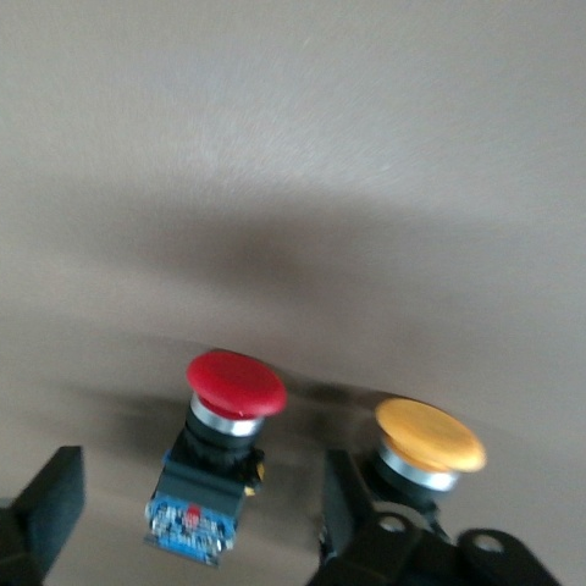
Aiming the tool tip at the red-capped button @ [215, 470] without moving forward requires 2 millimetres to the right and 8 millimetres down.
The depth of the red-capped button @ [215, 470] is 177 millimetres.
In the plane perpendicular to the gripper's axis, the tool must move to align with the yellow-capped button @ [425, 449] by 77 millimetres to the right and 4 millimetres up.
